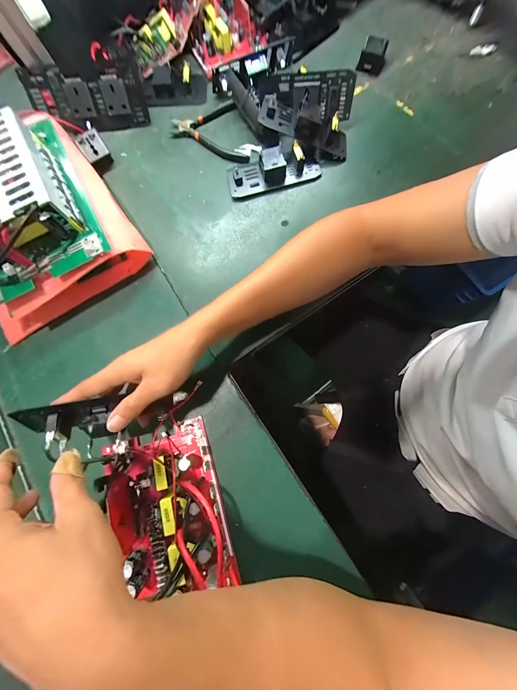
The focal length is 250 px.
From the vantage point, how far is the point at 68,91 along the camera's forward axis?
401mm

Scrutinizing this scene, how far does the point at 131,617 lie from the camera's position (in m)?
0.139

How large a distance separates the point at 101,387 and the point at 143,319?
134 mm

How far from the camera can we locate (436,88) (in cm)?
40.5

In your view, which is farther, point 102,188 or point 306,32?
point 306,32

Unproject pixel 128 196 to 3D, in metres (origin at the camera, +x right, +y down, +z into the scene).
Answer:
(-0.210, -0.239, 0.401)

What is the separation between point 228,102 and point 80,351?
46.7 cm

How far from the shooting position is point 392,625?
0.668 ft

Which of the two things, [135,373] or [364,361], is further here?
[364,361]

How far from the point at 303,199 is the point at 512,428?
0.378m

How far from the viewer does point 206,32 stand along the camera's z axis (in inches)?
16.73

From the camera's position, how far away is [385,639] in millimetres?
195

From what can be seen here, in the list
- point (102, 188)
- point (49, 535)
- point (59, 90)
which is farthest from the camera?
point (59, 90)

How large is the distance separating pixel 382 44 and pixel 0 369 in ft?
2.560

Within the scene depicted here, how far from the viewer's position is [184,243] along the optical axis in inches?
14.87

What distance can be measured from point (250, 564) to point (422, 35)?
84.4 centimetres

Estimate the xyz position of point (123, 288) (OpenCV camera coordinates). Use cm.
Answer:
(-19.8, -8.3, 36.5)

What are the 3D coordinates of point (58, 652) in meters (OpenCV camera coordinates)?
(-0.100, 0.154, 0.125)

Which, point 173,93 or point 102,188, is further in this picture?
point 173,93

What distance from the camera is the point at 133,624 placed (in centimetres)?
13.7

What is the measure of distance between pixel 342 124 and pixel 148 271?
0.385 meters

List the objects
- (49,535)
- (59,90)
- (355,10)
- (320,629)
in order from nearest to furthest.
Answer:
(49,535) → (320,629) → (59,90) → (355,10)

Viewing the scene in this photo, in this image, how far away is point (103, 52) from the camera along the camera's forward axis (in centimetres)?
40.7
